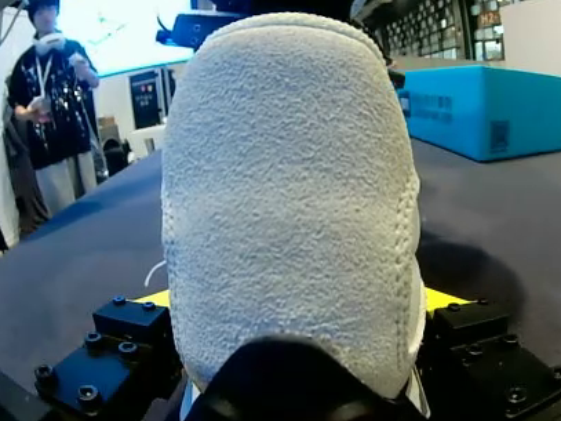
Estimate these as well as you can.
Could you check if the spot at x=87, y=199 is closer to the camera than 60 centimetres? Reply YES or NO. YES.
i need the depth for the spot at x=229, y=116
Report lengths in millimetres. 60 millimetres.
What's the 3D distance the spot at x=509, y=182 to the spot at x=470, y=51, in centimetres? Roughly 645 centimetres.
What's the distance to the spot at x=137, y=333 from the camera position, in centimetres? 7 centimetres.
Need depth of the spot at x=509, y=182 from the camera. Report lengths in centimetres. Looks like 26 centimetres.
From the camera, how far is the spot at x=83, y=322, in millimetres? About 148 millimetres from the camera.
